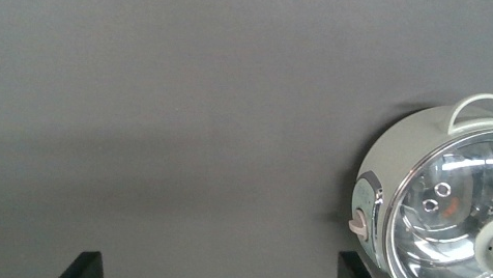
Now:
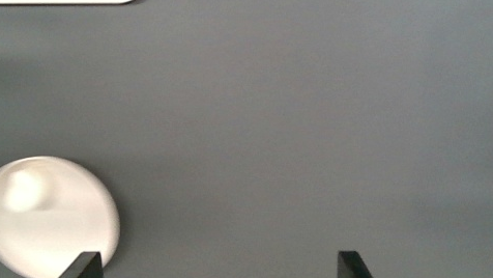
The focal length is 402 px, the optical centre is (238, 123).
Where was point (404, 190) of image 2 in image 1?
[202, 237]
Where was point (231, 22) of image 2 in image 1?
[21, 83]
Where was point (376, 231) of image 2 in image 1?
[181, 274]
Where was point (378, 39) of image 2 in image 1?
[161, 99]
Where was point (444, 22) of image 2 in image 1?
[222, 83]
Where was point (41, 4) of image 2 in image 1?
out of view
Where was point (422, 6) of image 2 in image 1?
[199, 69]
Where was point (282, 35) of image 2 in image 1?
[70, 95]
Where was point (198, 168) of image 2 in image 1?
[6, 218]
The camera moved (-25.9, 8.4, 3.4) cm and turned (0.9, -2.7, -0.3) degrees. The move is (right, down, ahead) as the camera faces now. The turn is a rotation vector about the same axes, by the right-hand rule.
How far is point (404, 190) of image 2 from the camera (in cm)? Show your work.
In image 1: (202, 237)
Lens distortion: small
With the camera's turn undone = (202, 237) rotated by (-0.9, 2.7, 0.3) degrees = (220, 243)
Parallax in x = 220 - 404 = -184 px
Pixels from centre = 220 - 238 = -18 px
Depth = (focal length · move right - pixels from centre · move ahead) / parallax = (402 · (-25.9) - (-18) · 3.4) / (-184) = (-10411.8 - (-61.2)) / (-184) = -10350.6 / (-184) = 56.3 cm
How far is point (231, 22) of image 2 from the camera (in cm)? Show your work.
In image 1: (21, 83)
Lens distortion: small
With the camera's turn undone = (21, 83) rotated by (-0.9, 2.7, 0.3) degrees = (45, 89)
Parallax in x = 45 - 231 = -186 px
Pixels from centre = 45 - 238 = -193 px
Depth = (focal length · move right - pixels from centre · move ahead) / parallax = (402 · (-25.9) - (-193) · 3.4) / (-186) = (-10411.8 - (-656.2)) / (-186) = -9755.6 / (-186) = 52.4 cm
